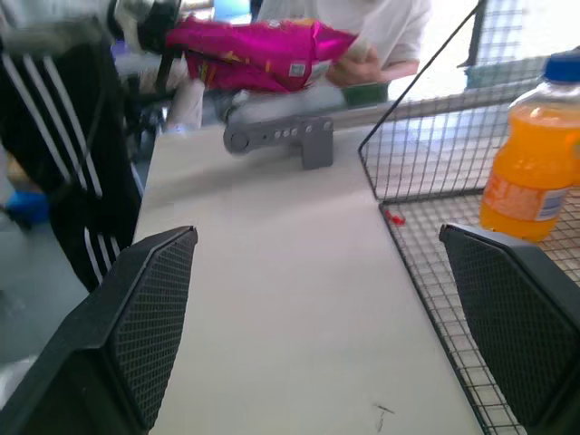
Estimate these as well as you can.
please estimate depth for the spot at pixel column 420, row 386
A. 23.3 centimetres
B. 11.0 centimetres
A. 23.3 centimetres
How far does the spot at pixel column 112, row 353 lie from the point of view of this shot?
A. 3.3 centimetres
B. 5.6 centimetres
B. 5.6 centimetres
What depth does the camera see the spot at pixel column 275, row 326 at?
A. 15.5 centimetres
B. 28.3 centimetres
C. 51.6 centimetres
B. 28.3 centimetres
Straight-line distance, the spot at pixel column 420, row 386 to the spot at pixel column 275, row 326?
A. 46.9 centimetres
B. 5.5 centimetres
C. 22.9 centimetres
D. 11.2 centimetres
D. 11.2 centimetres
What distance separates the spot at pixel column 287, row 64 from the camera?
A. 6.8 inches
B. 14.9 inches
B. 14.9 inches
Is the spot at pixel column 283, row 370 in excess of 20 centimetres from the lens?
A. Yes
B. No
A. Yes
